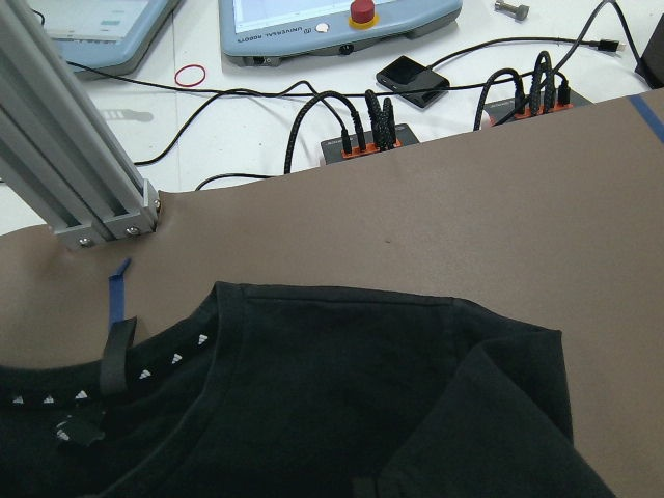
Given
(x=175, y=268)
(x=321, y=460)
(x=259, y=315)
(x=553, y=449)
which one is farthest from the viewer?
(x=175, y=268)

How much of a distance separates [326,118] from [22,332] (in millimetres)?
363

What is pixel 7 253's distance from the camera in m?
0.35

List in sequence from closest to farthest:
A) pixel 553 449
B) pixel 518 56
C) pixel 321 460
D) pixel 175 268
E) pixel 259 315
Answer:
pixel 553 449 → pixel 321 460 → pixel 259 315 → pixel 175 268 → pixel 518 56

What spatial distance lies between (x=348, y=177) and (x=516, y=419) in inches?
7.92

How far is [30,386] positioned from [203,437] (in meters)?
0.12

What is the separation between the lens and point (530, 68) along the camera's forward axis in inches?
21.75

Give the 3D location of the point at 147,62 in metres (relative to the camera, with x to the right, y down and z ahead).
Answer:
(-0.245, -0.244, 0.632)

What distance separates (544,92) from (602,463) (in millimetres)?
349

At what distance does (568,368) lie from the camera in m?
0.27

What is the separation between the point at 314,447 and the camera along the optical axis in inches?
10.13

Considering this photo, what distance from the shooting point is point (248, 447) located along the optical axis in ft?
0.85

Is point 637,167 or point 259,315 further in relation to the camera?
point 637,167

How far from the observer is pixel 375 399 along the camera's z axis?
0.876 feet

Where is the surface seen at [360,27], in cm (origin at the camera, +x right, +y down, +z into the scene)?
(3.2, -26.1, 56.9)

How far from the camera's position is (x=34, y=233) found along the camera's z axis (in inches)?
13.86

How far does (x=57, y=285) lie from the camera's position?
1.080 feet

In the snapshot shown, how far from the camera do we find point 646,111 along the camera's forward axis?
36.1 centimetres

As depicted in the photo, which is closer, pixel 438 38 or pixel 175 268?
pixel 175 268

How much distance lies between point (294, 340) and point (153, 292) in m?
0.11

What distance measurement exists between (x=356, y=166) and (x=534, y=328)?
16.8 cm

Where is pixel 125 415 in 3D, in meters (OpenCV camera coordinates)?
(-0.119, 0.096, 0.275)

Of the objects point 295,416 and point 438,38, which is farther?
point 438,38
